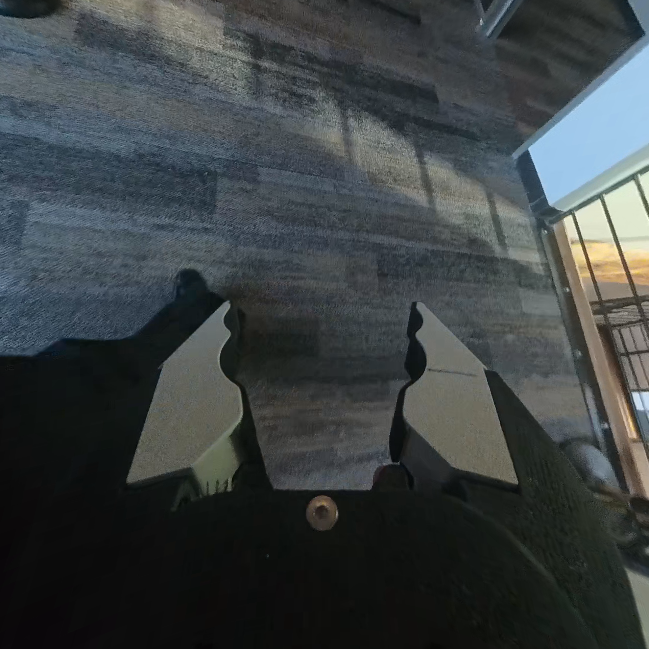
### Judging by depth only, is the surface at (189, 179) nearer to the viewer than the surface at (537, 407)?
Yes.

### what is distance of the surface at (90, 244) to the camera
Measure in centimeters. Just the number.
74.1

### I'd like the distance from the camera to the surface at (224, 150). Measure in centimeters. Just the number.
93.9

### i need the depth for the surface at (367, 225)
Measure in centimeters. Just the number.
104.0

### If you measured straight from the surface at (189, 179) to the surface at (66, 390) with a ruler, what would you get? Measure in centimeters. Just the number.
87.9

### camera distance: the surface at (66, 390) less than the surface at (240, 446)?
No.

